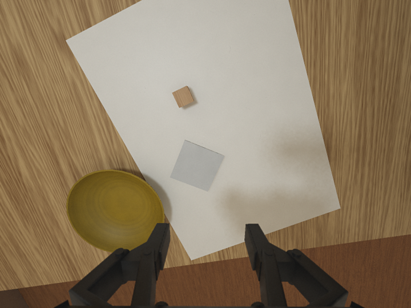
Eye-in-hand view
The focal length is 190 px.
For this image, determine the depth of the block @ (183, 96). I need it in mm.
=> About 316 mm from the camera.
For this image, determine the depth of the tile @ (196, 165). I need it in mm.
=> About 376 mm from the camera.
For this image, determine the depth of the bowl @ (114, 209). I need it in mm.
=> About 405 mm from the camera.
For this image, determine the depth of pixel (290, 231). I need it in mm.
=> About 432 mm from the camera.
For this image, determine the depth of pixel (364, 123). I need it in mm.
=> About 360 mm from the camera.
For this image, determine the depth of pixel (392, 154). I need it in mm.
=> About 379 mm from the camera.
